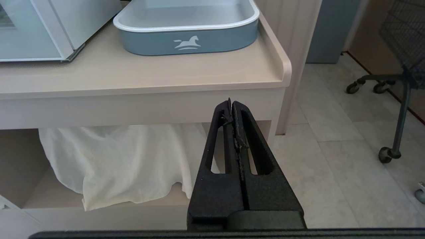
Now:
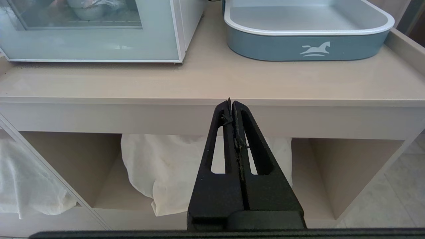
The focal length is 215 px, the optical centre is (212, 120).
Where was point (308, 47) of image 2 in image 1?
[180, 41]
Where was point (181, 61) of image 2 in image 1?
[65, 58]
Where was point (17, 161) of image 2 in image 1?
out of view
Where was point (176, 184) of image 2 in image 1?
[104, 179]
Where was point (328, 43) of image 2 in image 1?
[195, 37]
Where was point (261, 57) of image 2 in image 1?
[143, 52]
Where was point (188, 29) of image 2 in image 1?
[78, 29]
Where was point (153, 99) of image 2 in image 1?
[27, 93]
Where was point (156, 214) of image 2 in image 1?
[85, 209]
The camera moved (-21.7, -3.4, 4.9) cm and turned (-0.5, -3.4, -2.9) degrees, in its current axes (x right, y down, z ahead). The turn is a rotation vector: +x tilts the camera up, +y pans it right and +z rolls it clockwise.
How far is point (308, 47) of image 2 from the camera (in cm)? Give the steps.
Same point in image 1: (180, 41)
Lens distortion: small
With the camera's turn undone = (180, 41) rotated by (0.5, 3.4, 2.9) degrees = (197, 38)
Disparity in x = 197 - 308 = -111 px
Pixels from centre = 197 - 212 = -15 px
Depth = (focal length · move right - pixels from centre · move ahead) / disparity = (215 · (-21.7) - (-15) · 4.9) / (-111) = (-4665.5 - (-73.5)) / (-111) = -4592 / (-111) = 41.4 cm
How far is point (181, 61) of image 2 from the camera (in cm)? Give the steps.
Same point in image 1: (65, 58)
Lens distortion: small
With the camera's turn undone = (65, 58) rotated by (0.5, 3.4, 2.9) degrees = (86, 52)
Disparity in x = 86 - 181 = -95 px
Pixels from centre = 86 - 212 = -126 px
Depth = (focal length · move right - pixels from centre · move ahead) / disparity = (215 · (-21.7) - (-126) · 4.9) / (-95) = (-4665.5 - (-617.4)) / (-95) = -4048.1 / (-95) = 42.6 cm
